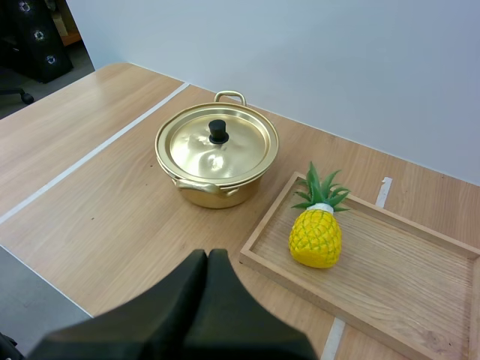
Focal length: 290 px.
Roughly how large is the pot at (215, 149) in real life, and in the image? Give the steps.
Physical size ≈ 16.5 cm
Opposite edges: (189, 108), (252, 194)
Size in the image = √((252 - 189)² + (194 - 108)²) = 107 px
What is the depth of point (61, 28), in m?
2.09
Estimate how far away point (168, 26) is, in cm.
57.2
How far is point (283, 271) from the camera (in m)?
0.33
